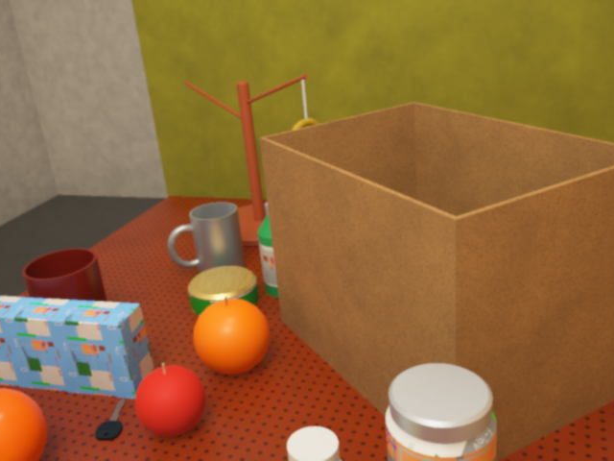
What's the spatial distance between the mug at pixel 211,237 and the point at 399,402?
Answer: 509 millimetres
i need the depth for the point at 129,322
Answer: 615 millimetres
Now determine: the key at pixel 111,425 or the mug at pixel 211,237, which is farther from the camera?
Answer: the mug
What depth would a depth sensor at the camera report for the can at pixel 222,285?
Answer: 768 millimetres
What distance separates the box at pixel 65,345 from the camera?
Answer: 625 millimetres
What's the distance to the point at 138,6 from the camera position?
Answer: 1087 millimetres
